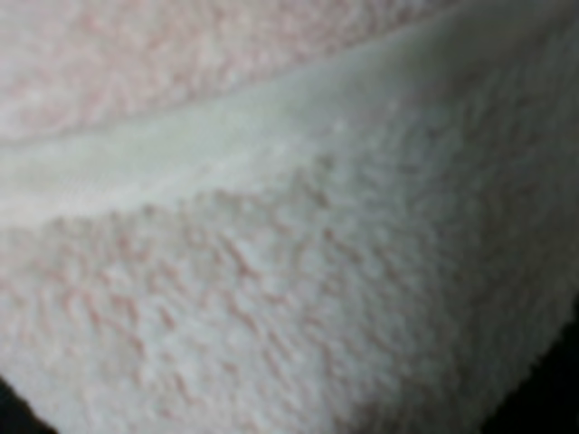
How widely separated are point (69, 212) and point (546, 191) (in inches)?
1.72

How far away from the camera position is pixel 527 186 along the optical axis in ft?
0.169

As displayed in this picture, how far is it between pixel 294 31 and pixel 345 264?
0.020 m

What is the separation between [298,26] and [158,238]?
0.069 ft

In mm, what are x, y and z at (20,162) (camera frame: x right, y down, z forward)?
(-23, -5, 46)

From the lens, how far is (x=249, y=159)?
0.145 ft

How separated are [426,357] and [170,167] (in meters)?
0.031

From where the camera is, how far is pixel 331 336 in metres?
0.052

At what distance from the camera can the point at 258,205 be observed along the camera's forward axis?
0.149ft

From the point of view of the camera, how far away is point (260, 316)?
0.166 ft

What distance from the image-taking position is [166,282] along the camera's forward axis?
49mm

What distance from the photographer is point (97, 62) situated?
45mm

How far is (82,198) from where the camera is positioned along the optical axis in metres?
0.047

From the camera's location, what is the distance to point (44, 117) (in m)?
0.046

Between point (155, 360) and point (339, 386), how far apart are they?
0.018 metres

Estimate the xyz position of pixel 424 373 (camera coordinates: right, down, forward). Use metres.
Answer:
(0.013, 0.016, 0.056)

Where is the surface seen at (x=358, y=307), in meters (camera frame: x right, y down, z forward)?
(0.006, 0.008, 0.051)

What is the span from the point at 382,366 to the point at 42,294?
0.109 ft
